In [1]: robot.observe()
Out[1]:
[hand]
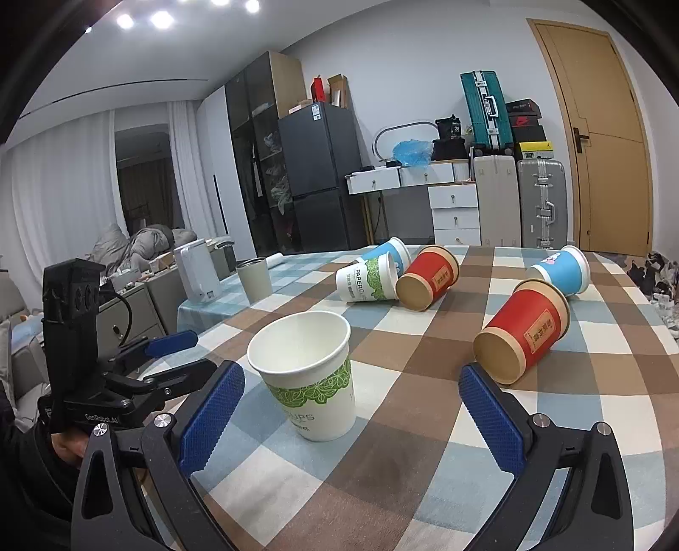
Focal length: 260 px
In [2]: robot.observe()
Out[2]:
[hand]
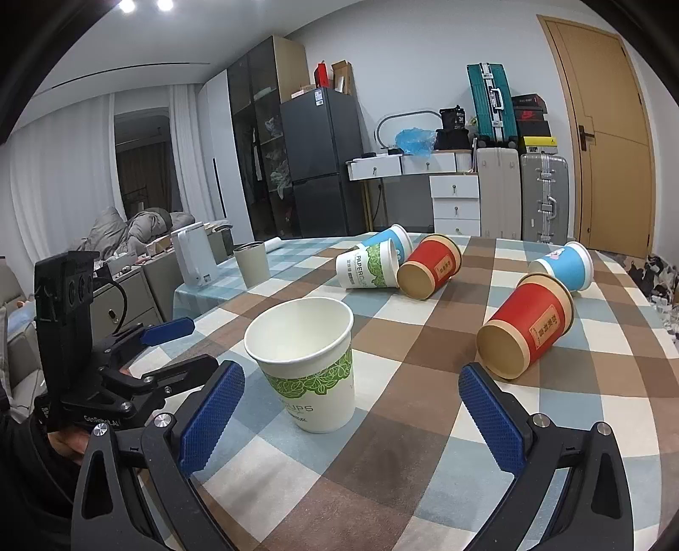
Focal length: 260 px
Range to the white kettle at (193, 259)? Its depth is about 81.2 cm.
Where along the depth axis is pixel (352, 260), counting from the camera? 36.6 cm or so.
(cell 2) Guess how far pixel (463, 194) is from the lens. About 157.9 cm from the camera.
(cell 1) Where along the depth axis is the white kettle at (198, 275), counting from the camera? Close to 84.0 cm.
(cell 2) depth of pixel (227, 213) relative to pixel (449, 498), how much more Just about 275.4 cm.
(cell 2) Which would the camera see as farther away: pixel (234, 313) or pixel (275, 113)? Pixel (275, 113) is the more distant one.
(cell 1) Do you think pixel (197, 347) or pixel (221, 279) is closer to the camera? The closer one is pixel (197, 347).
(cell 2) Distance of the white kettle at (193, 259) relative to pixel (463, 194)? They're about 164.3 cm apart.
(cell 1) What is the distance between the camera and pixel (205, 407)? That's 7.4 cm.
